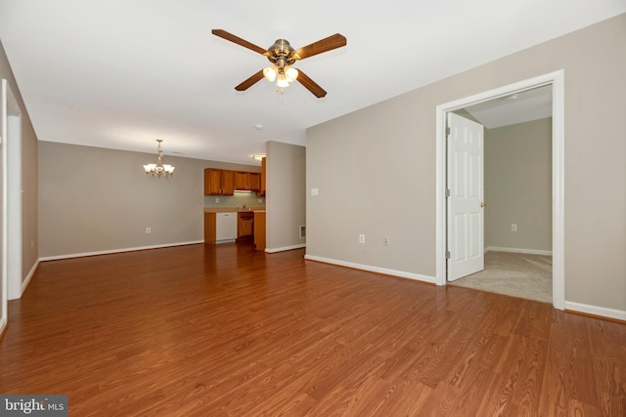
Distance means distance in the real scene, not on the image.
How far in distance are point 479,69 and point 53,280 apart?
5957 mm

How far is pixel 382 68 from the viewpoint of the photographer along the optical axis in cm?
279

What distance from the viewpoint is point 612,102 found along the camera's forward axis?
2.13 metres

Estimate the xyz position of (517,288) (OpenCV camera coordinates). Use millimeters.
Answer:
(2328, 911, 2992)

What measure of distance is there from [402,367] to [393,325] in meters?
0.57

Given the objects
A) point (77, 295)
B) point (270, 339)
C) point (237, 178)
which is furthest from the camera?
point (237, 178)

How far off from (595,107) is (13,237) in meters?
5.91

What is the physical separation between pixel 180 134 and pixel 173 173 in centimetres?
234

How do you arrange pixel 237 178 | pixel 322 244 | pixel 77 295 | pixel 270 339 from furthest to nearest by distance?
1. pixel 237 178
2. pixel 322 244
3. pixel 77 295
4. pixel 270 339

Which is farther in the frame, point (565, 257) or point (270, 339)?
point (565, 257)

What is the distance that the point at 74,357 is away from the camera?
1.72 metres

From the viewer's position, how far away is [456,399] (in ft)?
4.37

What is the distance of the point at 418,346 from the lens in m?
1.84

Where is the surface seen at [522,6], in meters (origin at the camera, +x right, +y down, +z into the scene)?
(1.54, -1.49, 1.94)

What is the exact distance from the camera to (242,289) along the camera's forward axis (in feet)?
10.4

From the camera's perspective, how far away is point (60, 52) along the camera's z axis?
2.38 m

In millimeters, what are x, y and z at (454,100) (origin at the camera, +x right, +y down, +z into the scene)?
(1609, -1236, 2998)

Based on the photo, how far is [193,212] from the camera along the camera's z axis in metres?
7.30

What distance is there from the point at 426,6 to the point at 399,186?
6.66 ft

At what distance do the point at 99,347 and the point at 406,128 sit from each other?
12.3 feet

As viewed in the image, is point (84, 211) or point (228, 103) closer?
point (228, 103)

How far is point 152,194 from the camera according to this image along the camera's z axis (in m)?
6.59

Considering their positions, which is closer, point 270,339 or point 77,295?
point 270,339
